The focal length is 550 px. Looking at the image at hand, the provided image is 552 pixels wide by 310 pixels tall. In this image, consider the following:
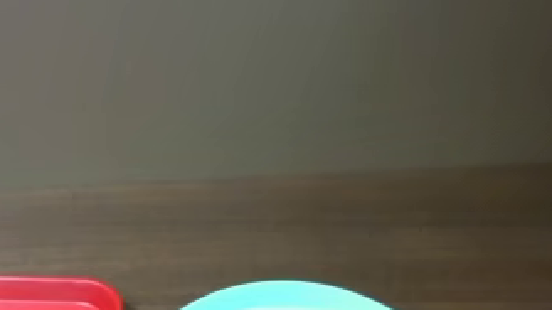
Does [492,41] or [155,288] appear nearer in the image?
[155,288]

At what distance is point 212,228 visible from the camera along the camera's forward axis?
0.526 metres

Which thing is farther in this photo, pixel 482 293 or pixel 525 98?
pixel 525 98

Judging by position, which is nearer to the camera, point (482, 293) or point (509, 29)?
point (482, 293)

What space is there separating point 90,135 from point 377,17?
0.333m

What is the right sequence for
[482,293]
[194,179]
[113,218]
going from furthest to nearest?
[194,179] > [113,218] > [482,293]

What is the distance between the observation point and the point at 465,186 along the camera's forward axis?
2.028ft

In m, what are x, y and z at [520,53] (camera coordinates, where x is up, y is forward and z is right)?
(0.108, 0.617, 0.261)

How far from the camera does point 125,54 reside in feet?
1.862

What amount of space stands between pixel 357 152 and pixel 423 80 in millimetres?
105

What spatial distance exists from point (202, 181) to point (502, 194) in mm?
325

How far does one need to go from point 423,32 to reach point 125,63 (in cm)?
31.5

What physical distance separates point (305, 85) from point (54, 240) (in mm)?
305

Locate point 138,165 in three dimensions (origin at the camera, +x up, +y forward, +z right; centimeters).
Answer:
(-1.3, 61.3, -15.8)

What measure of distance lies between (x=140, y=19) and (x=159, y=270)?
260 millimetres

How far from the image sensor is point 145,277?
0.447m

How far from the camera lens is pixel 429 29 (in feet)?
1.956

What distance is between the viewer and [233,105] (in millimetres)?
601

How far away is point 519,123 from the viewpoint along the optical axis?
25.47 inches

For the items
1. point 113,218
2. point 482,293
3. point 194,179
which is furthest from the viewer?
point 194,179

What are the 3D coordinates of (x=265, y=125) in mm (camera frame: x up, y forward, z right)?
(32, 613, -14)

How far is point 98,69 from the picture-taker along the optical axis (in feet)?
1.870

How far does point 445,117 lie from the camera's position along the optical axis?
0.634 meters
